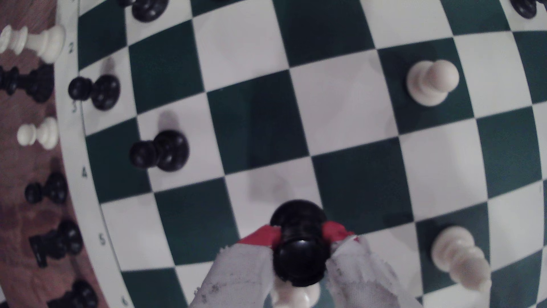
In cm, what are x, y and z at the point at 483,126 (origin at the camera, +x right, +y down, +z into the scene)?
(8.6, -1.5, 13.2)

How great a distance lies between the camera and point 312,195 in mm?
144

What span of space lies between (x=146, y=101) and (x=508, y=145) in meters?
0.170

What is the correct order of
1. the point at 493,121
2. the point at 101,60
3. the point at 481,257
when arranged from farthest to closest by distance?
the point at 101,60, the point at 493,121, the point at 481,257

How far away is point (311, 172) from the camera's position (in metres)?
0.144

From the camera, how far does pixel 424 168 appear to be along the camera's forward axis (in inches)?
5.40

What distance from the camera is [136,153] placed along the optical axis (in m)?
0.121

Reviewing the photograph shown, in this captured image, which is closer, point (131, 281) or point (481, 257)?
point (481, 257)

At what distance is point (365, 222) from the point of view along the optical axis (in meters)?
0.142

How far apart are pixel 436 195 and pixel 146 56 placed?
0.147 meters

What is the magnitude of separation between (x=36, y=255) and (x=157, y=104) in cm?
10.6

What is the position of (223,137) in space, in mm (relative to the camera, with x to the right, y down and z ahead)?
(-27, -10, 148)

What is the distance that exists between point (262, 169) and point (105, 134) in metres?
0.084

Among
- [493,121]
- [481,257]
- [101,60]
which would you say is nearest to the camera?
[481,257]

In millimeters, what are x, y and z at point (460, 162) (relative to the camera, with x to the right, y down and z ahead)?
(74, 0, 134)

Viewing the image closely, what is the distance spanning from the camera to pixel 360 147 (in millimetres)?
140

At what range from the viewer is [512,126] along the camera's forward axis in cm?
12.9

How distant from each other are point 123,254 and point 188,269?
39mm

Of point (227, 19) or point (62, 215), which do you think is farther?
point (62, 215)

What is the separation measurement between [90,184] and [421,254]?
0.167 meters

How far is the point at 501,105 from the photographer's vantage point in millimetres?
129

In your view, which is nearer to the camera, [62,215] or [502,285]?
[502,285]

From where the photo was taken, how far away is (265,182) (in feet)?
0.481
